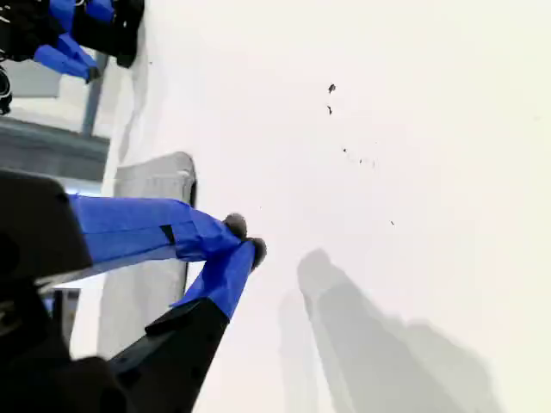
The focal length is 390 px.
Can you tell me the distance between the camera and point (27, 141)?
6.545 feet

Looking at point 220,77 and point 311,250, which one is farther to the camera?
point 220,77

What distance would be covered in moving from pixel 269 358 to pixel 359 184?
0.286 ft

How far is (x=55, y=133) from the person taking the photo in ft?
6.703

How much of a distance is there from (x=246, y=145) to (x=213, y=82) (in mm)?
85

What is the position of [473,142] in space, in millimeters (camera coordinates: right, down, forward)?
(50, -17, 101)

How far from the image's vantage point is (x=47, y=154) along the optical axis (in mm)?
2080

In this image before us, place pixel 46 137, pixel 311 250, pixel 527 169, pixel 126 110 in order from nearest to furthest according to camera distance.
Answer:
pixel 527 169, pixel 311 250, pixel 126 110, pixel 46 137

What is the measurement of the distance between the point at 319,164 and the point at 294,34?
0.071m

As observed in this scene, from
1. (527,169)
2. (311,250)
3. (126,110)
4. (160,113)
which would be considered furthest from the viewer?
(126,110)

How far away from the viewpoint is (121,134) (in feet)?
1.774

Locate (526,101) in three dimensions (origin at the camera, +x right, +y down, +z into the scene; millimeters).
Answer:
(58, -24, 91)

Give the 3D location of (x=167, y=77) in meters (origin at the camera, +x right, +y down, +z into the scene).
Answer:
(-0.109, -0.126, 0.381)

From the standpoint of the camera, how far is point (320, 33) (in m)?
0.165

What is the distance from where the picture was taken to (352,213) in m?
0.136

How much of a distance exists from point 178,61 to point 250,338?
270 mm

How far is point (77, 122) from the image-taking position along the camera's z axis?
2069 mm

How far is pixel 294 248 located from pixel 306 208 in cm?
1.8

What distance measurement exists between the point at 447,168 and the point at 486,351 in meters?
0.047

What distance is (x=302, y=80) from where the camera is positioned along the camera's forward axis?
0.567ft

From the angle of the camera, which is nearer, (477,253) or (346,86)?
(477,253)

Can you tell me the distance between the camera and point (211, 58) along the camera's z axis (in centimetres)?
28.2
